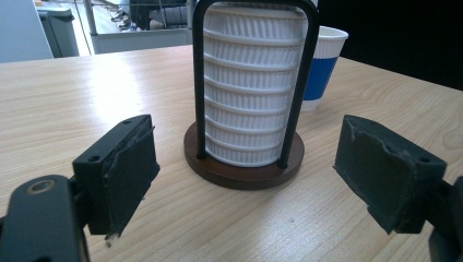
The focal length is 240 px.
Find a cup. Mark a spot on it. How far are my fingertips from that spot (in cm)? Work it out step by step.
Where the fingertips would meet: at (251, 146), depth ≈ 11.4 cm
Cup: at (322, 59), depth ≈ 25.1 cm
Forward = object depth − fingertip depth = 25.1 − 11.4 = 13.7 cm
Right of the fingertips ≈ 8.7 cm
Down from the fingertips ≈ -8.4 cm
Distance = √(forward² + right² + down²) = √(13.7² + 8.7² + (-8.4)²) = 18.3 cm
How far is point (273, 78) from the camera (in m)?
0.15
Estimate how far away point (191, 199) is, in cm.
16.8
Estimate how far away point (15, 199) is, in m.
0.06
